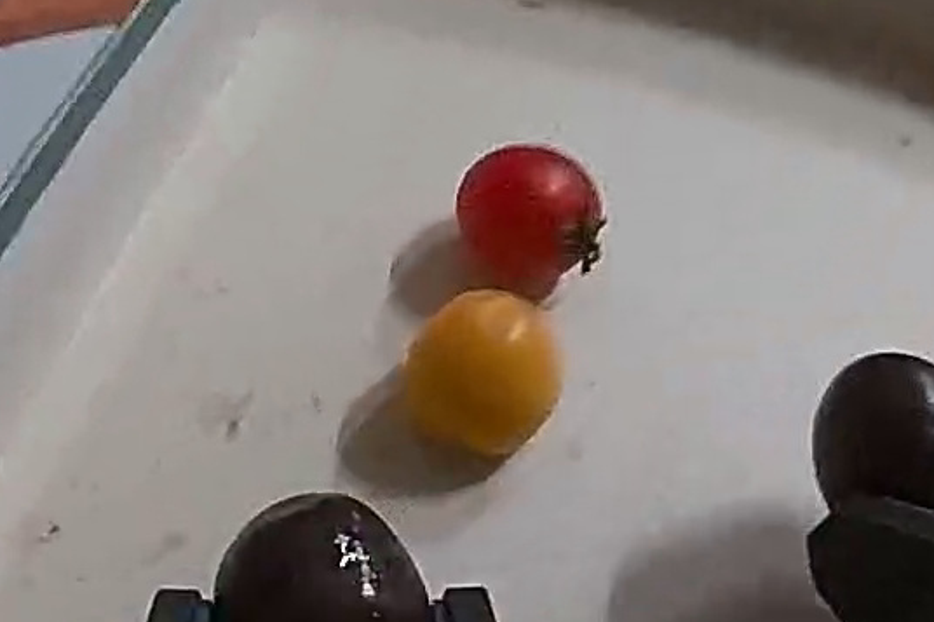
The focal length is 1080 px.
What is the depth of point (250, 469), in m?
0.155
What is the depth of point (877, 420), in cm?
11.8
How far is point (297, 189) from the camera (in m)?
0.184
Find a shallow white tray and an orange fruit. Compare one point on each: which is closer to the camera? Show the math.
Shallow white tray: at (783, 79), depth ≈ 19.6 cm
Orange fruit: at (483, 377), depth ≈ 14.2 cm
Depths: 14.2 < 19.6
Closer: orange fruit
